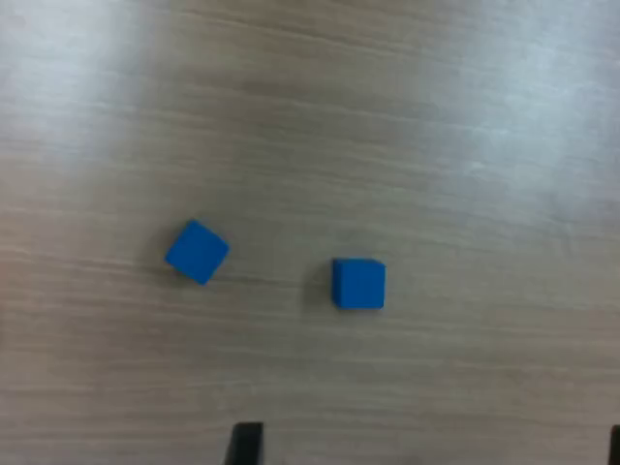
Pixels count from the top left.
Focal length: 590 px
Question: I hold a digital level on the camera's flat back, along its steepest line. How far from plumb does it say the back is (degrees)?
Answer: roughly 78 degrees

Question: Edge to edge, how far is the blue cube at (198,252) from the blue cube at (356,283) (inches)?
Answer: roughly 2.5 inches

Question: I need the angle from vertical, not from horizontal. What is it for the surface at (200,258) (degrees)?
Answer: roughly 89 degrees

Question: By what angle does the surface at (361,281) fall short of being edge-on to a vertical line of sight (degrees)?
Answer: roughly 86 degrees

